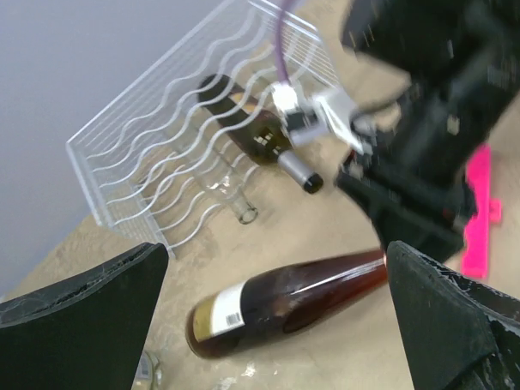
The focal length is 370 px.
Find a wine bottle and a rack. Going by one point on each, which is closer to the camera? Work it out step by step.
Wine bottle: at (276, 303), depth ~ 35.0 cm
Rack: at (148, 201), depth ~ 64.7 cm
Compare the depths: 35.0 < 64.7
Closer: wine bottle
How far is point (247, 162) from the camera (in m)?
0.601
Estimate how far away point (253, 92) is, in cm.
65.2
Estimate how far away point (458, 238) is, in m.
0.259
